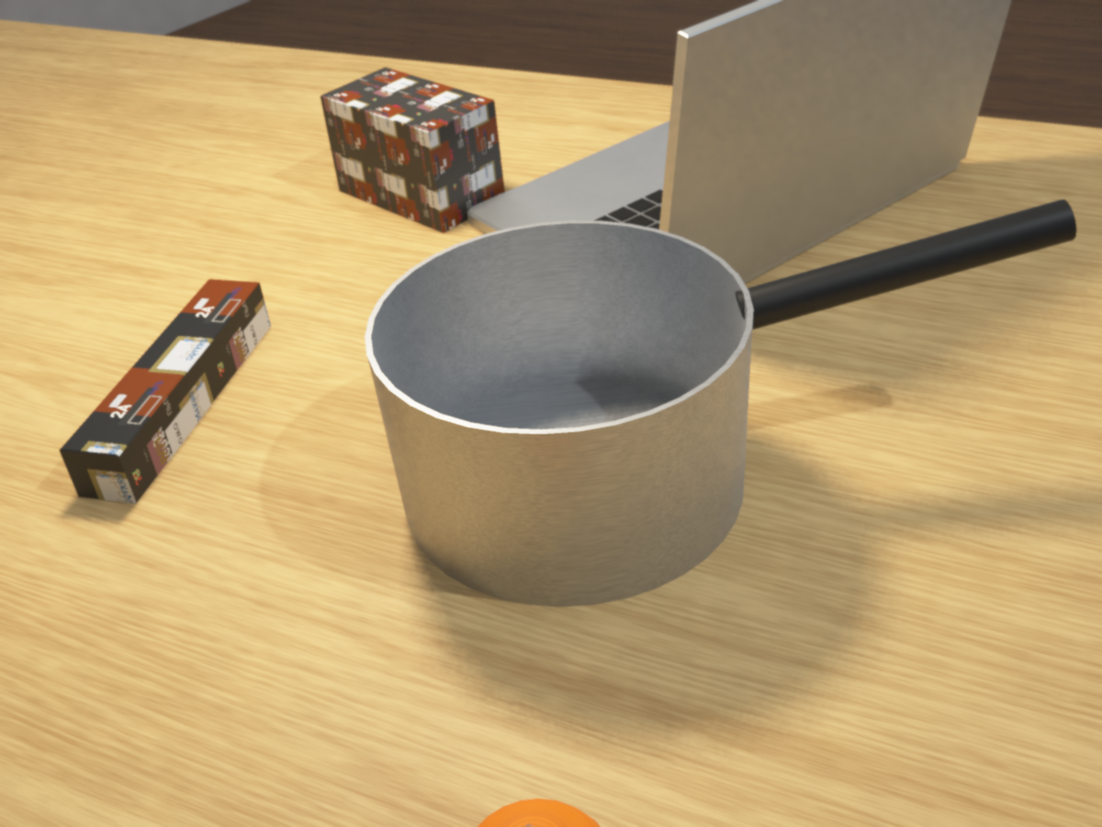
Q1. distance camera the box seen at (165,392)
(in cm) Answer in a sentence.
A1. In this image, the depth of the box seen at (165,392) is roughly 74.0cm.

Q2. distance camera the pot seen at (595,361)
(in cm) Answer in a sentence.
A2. The pot seen at (595,361) appears at a camera distance of 76.0cm.

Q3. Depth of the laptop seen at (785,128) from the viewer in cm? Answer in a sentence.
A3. The laptop seen at (785,128) sits 77.8cm from the camera.

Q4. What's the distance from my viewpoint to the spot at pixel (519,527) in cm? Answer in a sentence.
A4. The depth of the spot at pixel (519,527) is 59.1cm.

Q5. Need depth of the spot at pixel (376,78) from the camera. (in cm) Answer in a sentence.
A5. The camera sees the spot at pixel (376,78) at a depth of 99.0cm.

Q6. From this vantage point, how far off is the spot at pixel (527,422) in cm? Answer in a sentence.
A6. The camera is separated from the spot at pixel (527,422) by 74.2cm.

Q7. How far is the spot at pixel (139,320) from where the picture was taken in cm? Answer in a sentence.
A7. The spot at pixel (139,320) appears at a camera distance of 88.3cm.

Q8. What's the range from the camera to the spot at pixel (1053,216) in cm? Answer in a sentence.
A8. Along the camera's viewing axis, the spot at pixel (1053,216) is 61.5cm out.

